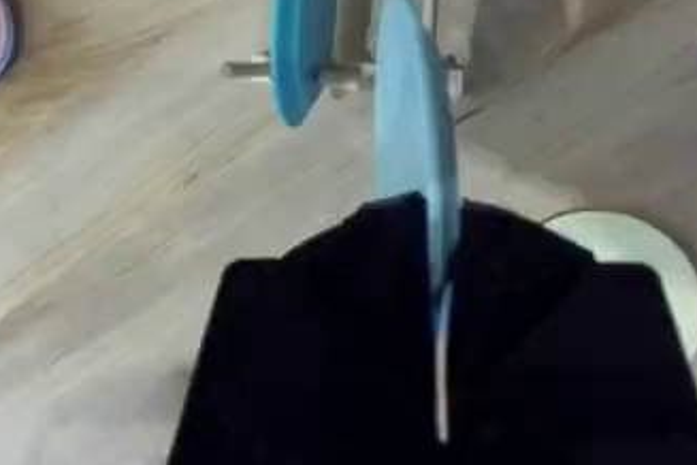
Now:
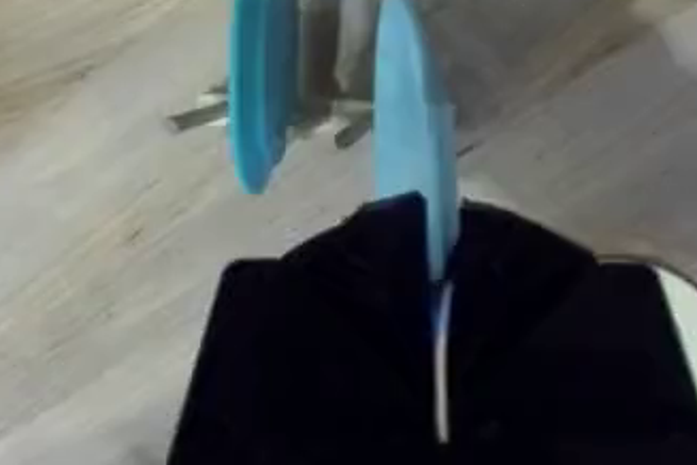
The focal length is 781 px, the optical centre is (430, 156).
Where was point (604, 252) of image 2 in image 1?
[593, 206]
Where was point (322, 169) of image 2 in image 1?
[350, 126]
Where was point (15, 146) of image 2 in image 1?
[99, 98]
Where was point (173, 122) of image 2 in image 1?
[229, 79]
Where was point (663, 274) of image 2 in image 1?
[644, 225]
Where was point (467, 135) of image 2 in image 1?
[475, 99]
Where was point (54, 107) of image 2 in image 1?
[133, 66]
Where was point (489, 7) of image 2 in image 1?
out of view
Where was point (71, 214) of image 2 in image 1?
[141, 158]
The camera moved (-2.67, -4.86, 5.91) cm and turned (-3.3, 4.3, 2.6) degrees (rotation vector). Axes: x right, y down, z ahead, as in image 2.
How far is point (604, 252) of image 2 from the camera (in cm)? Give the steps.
Same point in image 1: (593, 206)
Lens distortion: small
With the camera's turn undone = (593, 206) rotated by (3.3, -4.3, -2.6) degrees = (533, 155)
Shift in y = 155 - 252 = -97 px
Pixels from centre = 155 - 156 = -1 px
Depth = (focal length * move down - pixels from centre * move ahead) / shift = (781 * (-4.86) - (-1) * 5.91) / (-97) = (-3795.66 - (-5.91)) / (-97) = -3789.75 / (-97) = 39.1 cm
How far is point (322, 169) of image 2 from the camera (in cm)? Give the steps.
Same point in image 1: (350, 126)
Lens distortion: small
With the camera's turn undone = (350, 126) rotated by (3.3, -4.3, -2.6) degrees = (287, 85)
Shift in y = 85 - 169 = -84 px
Pixels from centre = 85 - 156 = -71 px
Depth = (focal length * move down - pixels from centre * move ahead) / shift = (781 * (-4.86) - (-71) * 5.91) / (-84) = (-3795.66 - (-419.61)) / (-84) = -3376.05 / (-84) = 40.2 cm
